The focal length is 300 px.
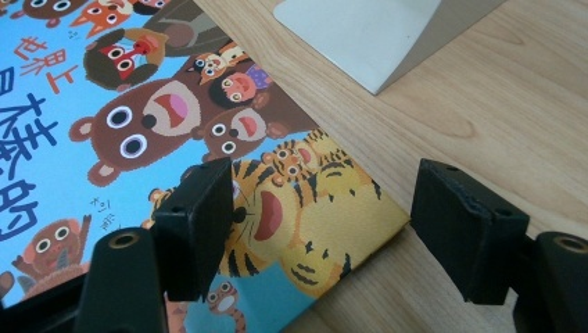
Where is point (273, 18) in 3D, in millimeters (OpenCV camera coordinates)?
(-11, -83, 170)

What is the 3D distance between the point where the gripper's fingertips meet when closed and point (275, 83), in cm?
5.1

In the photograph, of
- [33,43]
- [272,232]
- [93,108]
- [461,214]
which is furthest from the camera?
[33,43]

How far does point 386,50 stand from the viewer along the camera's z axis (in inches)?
5.97

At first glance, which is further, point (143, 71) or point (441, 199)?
point (143, 71)

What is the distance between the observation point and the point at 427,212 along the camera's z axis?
3.41 inches

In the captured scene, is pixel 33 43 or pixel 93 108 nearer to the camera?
pixel 93 108

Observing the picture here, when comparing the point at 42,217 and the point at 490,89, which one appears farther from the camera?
the point at 490,89

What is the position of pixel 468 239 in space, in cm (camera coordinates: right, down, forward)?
(4.0, 1.7, 6.9)

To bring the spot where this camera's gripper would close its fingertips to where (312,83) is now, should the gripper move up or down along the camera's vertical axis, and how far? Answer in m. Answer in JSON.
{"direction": "up", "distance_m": 0.046}

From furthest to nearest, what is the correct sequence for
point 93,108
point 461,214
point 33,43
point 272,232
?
point 33,43 > point 93,108 > point 272,232 > point 461,214

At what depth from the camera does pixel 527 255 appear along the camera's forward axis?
0.208ft

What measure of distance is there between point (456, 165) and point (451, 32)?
2.71 inches

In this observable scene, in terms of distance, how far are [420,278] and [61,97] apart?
0.556ft

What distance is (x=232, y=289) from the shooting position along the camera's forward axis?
0.316 ft

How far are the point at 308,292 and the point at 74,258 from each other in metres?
0.081

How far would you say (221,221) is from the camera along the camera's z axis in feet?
0.265

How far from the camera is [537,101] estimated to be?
0.134 m

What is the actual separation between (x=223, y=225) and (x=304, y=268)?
0.103 ft

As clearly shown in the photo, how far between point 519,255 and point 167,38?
0.546ft

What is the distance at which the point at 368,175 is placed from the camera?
0.111m

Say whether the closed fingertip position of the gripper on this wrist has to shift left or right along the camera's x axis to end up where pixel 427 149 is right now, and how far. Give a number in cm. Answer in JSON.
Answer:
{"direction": "right", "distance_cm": 4.8}

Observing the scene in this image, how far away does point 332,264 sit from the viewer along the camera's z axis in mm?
98

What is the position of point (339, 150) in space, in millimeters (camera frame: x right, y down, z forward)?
(18, -6, 117)

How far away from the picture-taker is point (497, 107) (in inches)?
5.26

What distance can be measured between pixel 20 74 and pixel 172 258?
0.150 m

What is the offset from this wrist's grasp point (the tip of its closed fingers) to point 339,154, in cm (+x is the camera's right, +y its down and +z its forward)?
(0.9, -1.1, 0.3)
